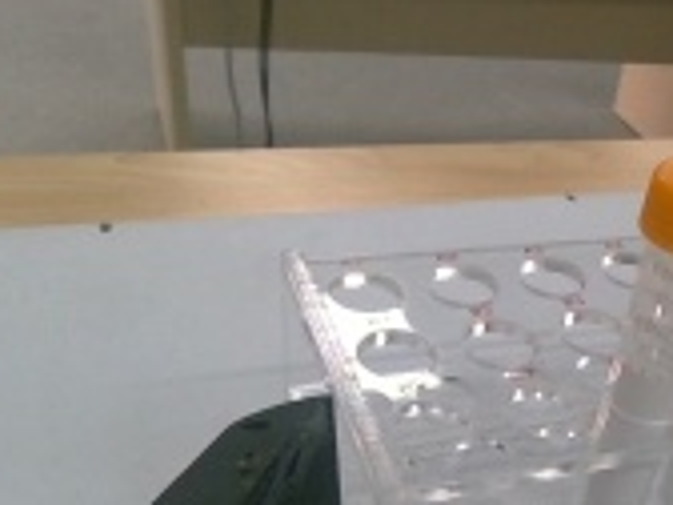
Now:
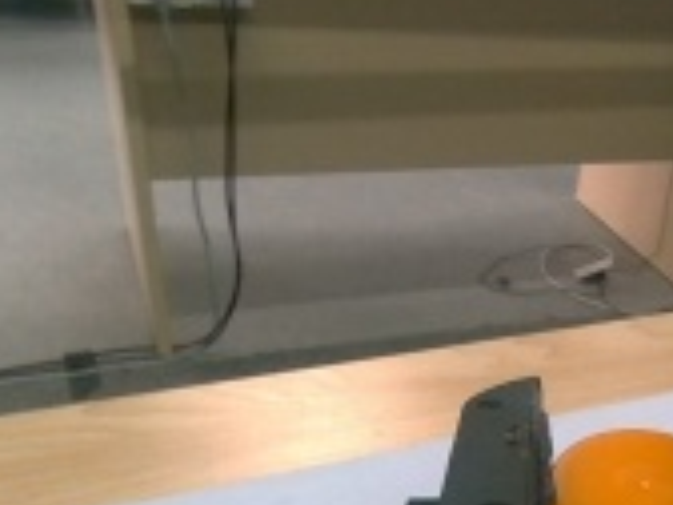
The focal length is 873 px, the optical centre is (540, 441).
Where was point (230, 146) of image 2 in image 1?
[266, 10]
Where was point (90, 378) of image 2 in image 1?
hidden
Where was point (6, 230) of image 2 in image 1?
[36, 103]
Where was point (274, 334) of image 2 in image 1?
hidden
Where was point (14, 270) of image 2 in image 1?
[43, 142]
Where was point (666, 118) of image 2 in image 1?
out of view
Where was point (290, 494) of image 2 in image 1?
[323, 228]
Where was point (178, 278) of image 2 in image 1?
hidden
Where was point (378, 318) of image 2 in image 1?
hidden
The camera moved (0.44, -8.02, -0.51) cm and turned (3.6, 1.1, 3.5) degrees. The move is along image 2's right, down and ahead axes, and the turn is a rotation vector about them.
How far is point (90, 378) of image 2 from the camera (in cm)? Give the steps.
Same point in image 1: hidden, so can't triangulate
Estimated depth ≈ 151.0 cm
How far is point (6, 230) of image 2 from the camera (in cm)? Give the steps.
Same point in image 1: (36, 103)
Lens distortion: small
With the camera's turn undone = (36, 103) rotated by (-3.6, -1.1, -3.5) degrees = (6, 192)
Parallax in y = 192 - 230 = -38 px
Pixels from centre = 192 - 441 = -249 px
Depth = (focal length * move down - pixels from centre * move ahead) / parallax = (873 * (-8.02) - (-249) * (-0.51)) / (-38) = (-7001.46 - 126.99) / (-38) = -7128.45 / (-38) = 187.6 cm
